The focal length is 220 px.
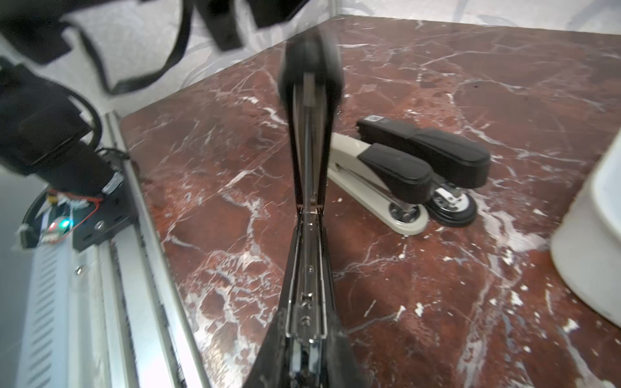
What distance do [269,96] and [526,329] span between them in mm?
447

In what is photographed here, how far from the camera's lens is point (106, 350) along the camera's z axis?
0.611 feet

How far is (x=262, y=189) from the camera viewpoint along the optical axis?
27.4cm

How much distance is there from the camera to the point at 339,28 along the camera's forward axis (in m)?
0.619

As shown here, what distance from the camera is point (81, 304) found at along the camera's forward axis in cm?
21.6

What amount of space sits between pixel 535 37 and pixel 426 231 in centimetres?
46.0

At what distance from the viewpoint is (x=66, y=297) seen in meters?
0.224

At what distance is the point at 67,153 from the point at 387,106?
16.56 inches

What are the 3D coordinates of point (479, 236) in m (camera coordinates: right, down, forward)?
(0.155, 0.034, 0.191)

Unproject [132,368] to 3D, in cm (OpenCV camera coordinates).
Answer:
(-13.7, 13.1, 17.6)

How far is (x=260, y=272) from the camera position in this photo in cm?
20.6

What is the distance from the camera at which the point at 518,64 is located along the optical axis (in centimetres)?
34.6

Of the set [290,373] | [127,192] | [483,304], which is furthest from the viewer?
[127,192]

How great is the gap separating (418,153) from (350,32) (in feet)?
1.729

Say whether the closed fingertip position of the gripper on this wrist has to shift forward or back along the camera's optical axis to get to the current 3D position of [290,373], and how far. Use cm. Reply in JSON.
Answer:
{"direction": "back", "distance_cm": 3.3}

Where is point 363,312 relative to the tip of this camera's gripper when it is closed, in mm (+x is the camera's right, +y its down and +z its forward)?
(49, 35, 76)

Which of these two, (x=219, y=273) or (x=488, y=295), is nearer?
(x=488, y=295)

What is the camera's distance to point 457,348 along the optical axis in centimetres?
14.8

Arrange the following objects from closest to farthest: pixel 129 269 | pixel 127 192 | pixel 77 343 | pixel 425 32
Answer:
pixel 77 343 → pixel 129 269 → pixel 127 192 → pixel 425 32

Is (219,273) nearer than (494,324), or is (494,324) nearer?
(494,324)

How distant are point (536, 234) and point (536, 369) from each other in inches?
3.93

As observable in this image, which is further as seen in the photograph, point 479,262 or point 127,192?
point 127,192

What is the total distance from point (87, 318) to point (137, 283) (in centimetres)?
4.6

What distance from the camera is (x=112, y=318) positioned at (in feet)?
0.670

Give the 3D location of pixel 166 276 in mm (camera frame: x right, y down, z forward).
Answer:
(-138, 78, 223)

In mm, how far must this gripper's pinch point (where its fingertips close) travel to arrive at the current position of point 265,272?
118

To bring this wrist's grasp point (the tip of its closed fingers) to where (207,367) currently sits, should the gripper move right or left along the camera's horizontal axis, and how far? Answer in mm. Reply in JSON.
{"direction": "left", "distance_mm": 71}
